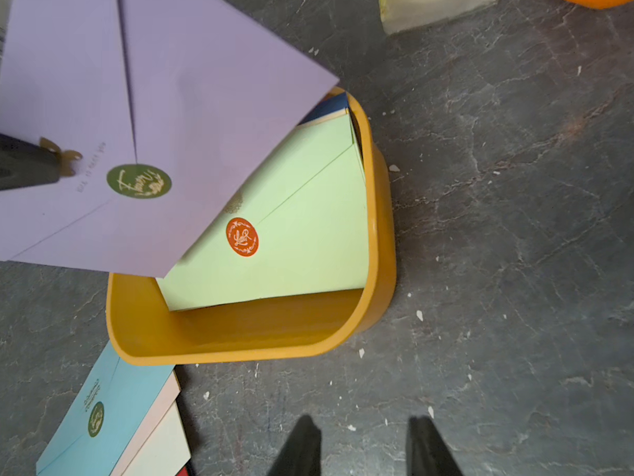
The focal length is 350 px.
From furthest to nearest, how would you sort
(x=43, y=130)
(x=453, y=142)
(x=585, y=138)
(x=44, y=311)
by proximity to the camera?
(x=44, y=311) > (x=453, y=142) > (x=585, y=138) > (x=43, y=130)

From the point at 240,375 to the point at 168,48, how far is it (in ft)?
0.799

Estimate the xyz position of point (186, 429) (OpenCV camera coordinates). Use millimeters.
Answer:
(-112, 159, 338)

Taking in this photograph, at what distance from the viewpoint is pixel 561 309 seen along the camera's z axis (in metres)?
0.186

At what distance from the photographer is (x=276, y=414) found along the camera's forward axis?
28.4 centimetres

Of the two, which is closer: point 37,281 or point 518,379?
point 518,379

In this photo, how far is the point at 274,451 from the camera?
0.279 meters

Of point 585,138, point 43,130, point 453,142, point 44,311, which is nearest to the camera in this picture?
point 43,130

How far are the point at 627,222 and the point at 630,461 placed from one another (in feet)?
0.384

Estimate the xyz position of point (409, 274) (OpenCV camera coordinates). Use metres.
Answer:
(0.067, 0.024, 0.242)

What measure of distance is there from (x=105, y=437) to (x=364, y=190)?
14.37 inches

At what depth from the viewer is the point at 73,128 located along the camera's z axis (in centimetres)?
17.1

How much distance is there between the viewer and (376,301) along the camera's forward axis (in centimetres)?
18.9

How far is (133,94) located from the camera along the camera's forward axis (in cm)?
15.9

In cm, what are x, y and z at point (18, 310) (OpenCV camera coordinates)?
(-40.2, 9.2, 54.9)

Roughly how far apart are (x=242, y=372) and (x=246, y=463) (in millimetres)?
64

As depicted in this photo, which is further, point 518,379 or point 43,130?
point 518,379

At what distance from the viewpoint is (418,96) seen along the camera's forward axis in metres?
0.262

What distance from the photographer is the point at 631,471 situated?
0.158 metres

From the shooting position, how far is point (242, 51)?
0.152m

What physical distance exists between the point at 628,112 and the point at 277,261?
0.783ft

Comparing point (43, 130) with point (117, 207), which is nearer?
point (43, 130)

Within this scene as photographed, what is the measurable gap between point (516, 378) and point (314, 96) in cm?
18.8
